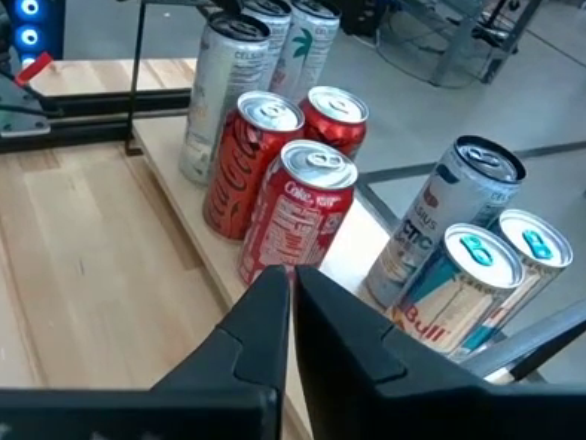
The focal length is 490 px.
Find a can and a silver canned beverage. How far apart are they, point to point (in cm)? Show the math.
Can: pixel (307, 193), depth ≈ 33.2 cm
Silver canned beverage: pixel (472, 183), depth ≈ 33.0 cm
Gap in the image plane ≈ 11.3 cm
Depth gap = 33.2 - 33.0 = 0.2 cm
Straight-line distance = √(gap in the image plane² + depth gap²) = √(11.3² + 0.2²) = 11.3 cm
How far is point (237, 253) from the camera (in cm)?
42.6
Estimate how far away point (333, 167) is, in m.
0.348
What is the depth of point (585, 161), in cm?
283.4
